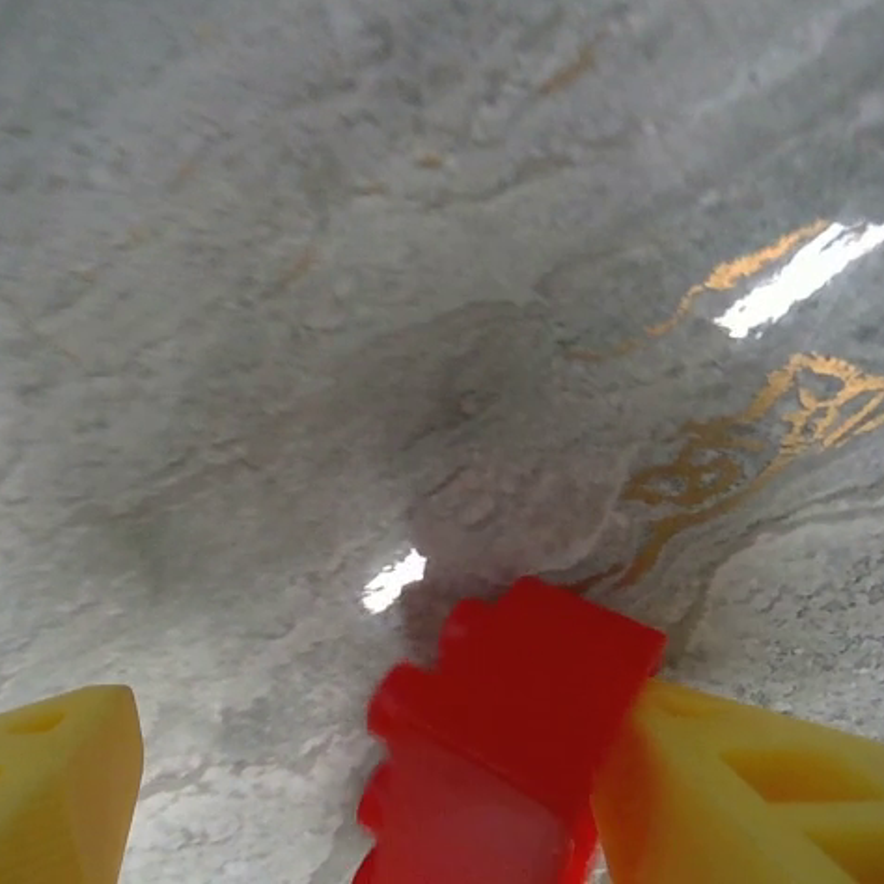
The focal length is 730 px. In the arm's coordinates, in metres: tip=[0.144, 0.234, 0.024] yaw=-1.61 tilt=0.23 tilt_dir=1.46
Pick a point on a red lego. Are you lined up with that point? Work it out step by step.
Red lego: at (517, 735)
Where the gripper would land: (379, 644)
Error right in the image ≈ 0.019 m
Error up in the image ≈ 0.006 m, after correcting for the viewing angle (in raw pixels, the point is below the landing spot)
Image right, in the arm's axes = (cos(yaw), sin(yaw)) = (cos(-1.61), sin(-1.61)) = (-0.039, -0.999)
Image up, in the arm's axes = (-sin(yaw), cos(yaw)) = (0.999, -0.039)
Move = error right × image right + error up × image up = 0.019 × (-0.039, -0.999) + 0.006 × (0.999, -0.039) = (0.005, -0.019) m
New position = tip + move = (0.144, 0.234) + (0.005, -0.019) = (0.149, 0.215) m
Distance to move = √(0.005² + (-0.019)²) = 0.01965 m
Lined up (within 0.02 m)? 0.01965 < 0.02, so yes
